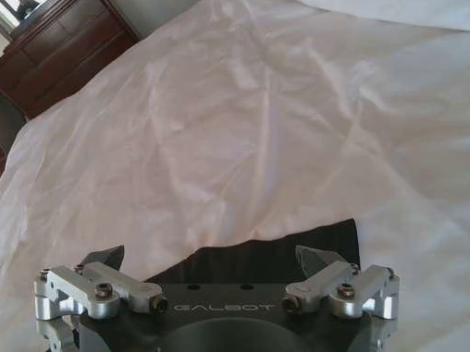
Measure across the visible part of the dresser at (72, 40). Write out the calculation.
Actual size: about 109.8 cm
Edges: (7, 96), (113, 7)
Size in pixels = sqrt((113 - 7)^2 + (96 - 7)^2) = 138 px
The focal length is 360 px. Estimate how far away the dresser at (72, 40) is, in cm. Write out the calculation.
Distance from the camera = focal length * actual size / size in pixels = 360 * 109.8 / 138 = 286.4 cm
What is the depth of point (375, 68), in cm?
49.5
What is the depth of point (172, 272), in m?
0.462
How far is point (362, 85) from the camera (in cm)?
49.1
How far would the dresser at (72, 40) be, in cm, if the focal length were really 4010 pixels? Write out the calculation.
Distance from the camera = focal length * actual size / size in pixels = 4010 * 109.8 / 138 = 3190.6 cm
